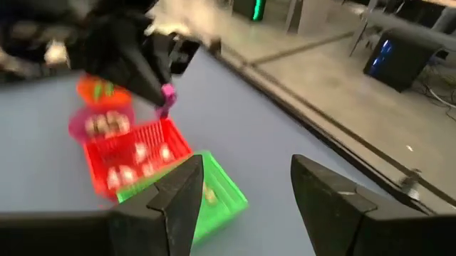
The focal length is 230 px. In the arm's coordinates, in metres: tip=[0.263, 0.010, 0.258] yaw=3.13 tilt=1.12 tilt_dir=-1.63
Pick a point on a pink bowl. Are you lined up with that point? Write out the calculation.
Pink bowl: at (76, 125)
Spot straight below the gripper: below the image
Gap right in the image ~ -0.282 m
Gap up in the image ~ 0.247 m
Image right, in the arm's axes = (cos(yaw), sin(yaw)) = (cos(3.13), sin(3.13)) = (-1.000, 0.012)
Image up, in the arm's axes = (-sin(yaw), cos(yaw)) = (-0.012, -1.000)
Move = gap right * image right + gap up * image up = -0.282 * (-1.000, 0.012) + 0.247 * (-0.012, -1.000) = (0.279, -0.250) m
Goal = tip + move = (0.263, 0.010) + (0.279, -0.250) = (0.542, -0.240) m
Length of the move = sqrt(0.279**2 + (-0.250)**2) = 0.375 m
Lined up (within 0.02 m)? 0.375 >= 0.02, so no
